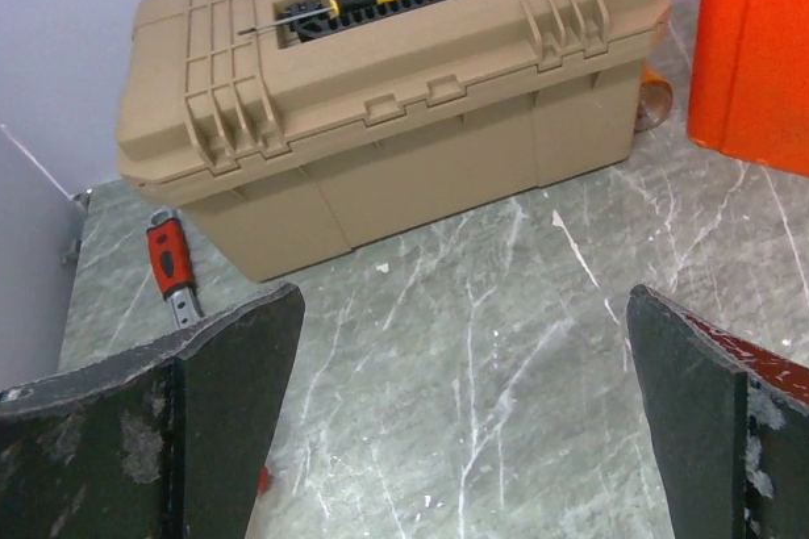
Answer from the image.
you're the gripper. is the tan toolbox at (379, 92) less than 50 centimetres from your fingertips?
Yep

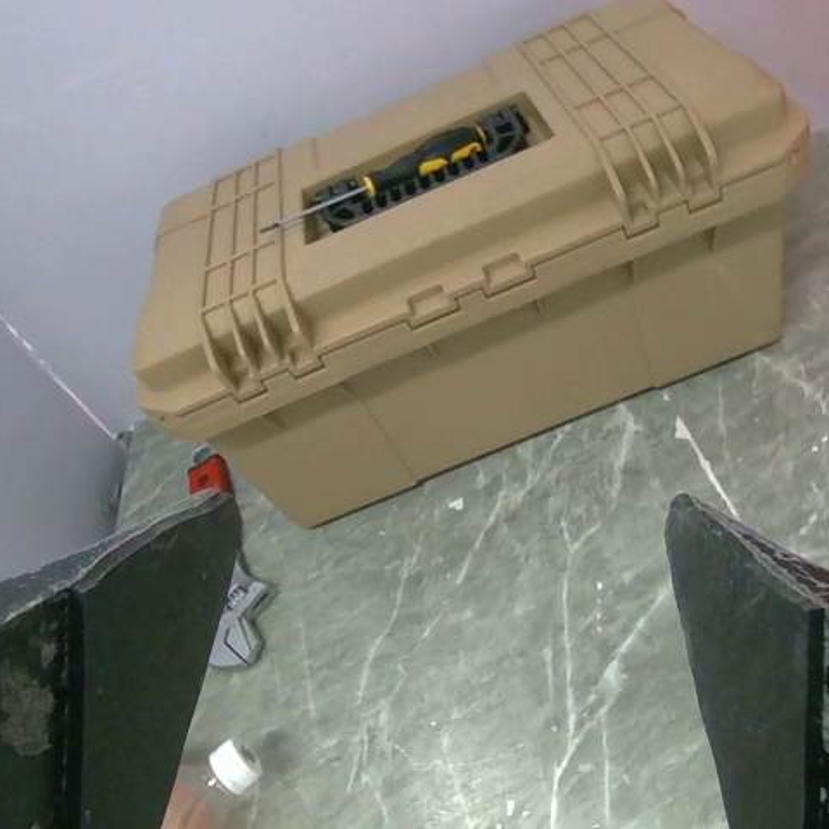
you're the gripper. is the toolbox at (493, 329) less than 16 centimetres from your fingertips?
Nope

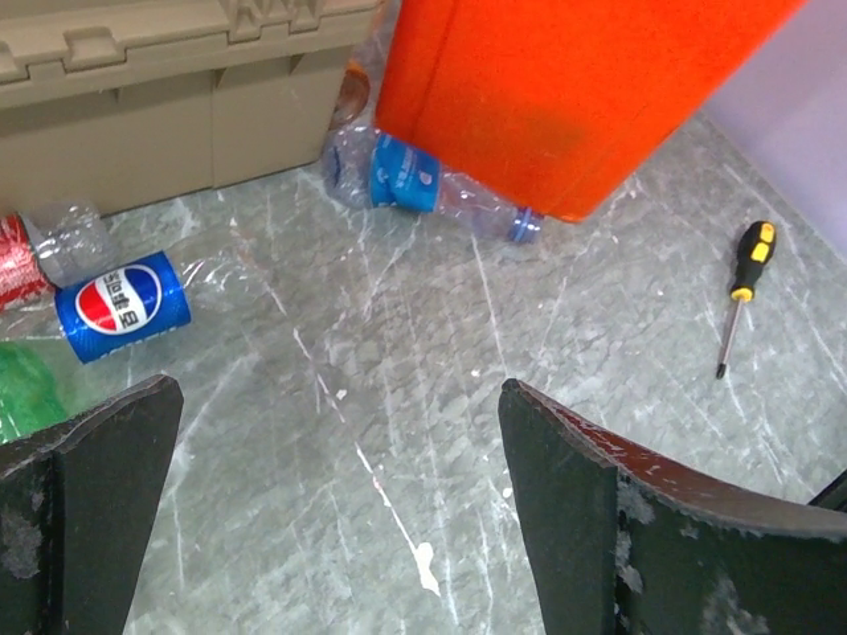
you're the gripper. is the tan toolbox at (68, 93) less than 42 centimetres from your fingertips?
Yep

